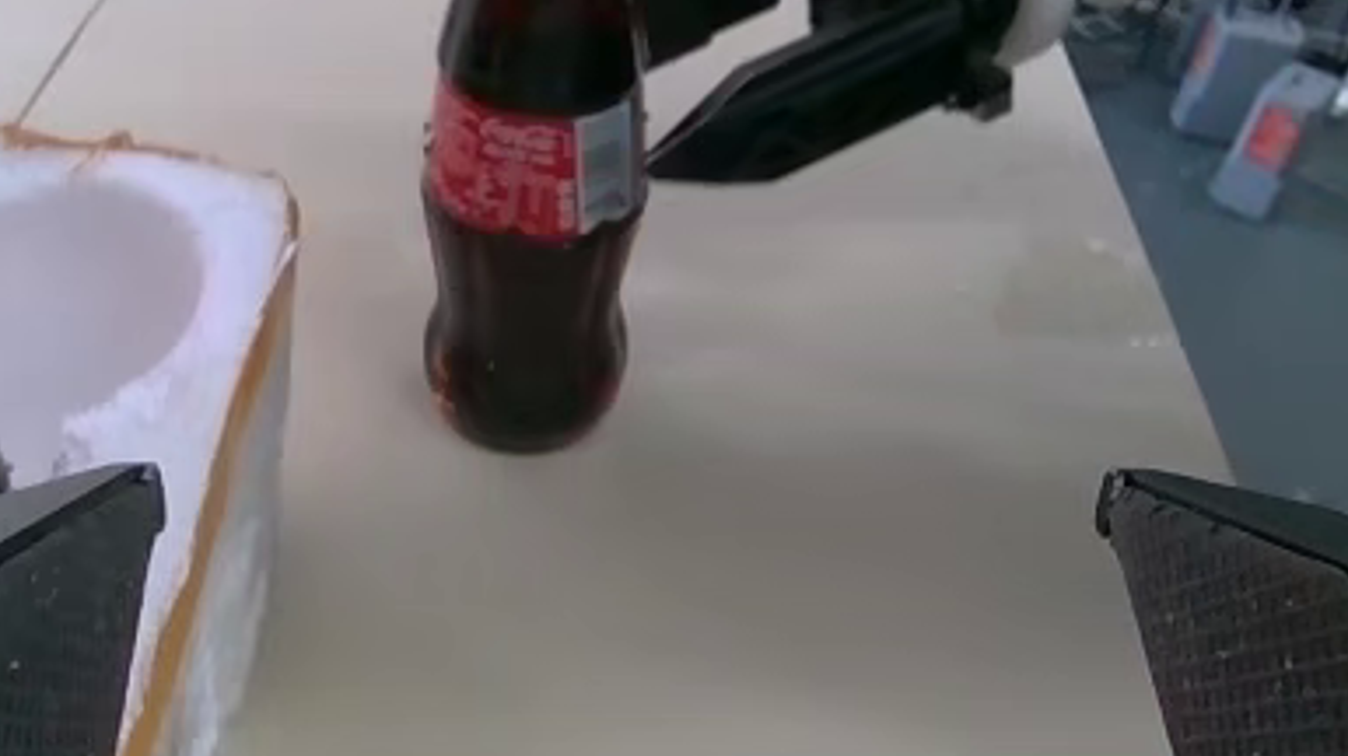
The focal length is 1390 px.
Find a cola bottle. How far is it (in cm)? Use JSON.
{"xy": [533, 183], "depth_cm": 32.0}
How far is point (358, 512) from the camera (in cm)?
35.7
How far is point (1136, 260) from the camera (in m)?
0.47
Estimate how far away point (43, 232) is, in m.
0.28
